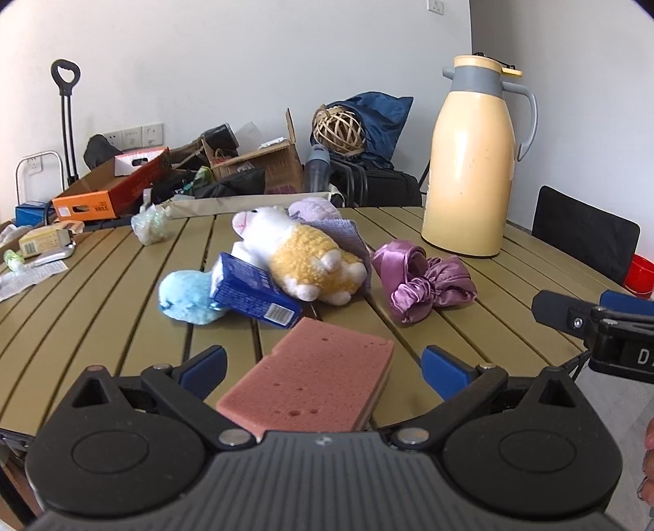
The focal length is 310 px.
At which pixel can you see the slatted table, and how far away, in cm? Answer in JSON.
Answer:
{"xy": [103, 294], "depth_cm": 30.1}

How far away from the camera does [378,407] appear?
18.3 cm

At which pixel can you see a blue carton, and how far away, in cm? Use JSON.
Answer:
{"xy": [253, 294], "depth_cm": 23.8}

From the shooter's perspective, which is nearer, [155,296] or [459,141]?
[155,296]

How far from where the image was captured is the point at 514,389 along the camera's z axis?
3.15 inches

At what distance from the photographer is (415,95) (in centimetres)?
113.8

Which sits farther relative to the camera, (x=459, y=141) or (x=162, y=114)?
(x=162, y=114)

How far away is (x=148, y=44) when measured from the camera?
2.520 ft

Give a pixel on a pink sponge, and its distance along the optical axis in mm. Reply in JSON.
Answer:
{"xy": [315, 389], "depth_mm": 156}

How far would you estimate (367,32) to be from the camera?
0.98 m

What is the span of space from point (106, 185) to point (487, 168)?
1.00 metres

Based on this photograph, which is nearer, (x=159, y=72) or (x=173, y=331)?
(x=173, y=331)

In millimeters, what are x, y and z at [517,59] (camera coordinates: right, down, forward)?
(1481, -1648, 1560)

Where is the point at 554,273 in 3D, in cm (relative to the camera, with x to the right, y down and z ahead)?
(36.2, 0.1, 38.3)

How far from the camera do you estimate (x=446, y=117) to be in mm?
389

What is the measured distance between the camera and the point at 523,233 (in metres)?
0.57

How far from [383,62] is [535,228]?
900 mm

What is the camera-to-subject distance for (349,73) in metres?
1.04

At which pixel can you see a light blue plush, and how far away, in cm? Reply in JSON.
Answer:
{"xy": [186, 292], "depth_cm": 24.2}

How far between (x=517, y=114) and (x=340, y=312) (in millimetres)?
2432

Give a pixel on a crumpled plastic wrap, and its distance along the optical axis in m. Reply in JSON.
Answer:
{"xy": [151, 225], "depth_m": 0.432}

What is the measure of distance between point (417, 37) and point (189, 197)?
3.974ft
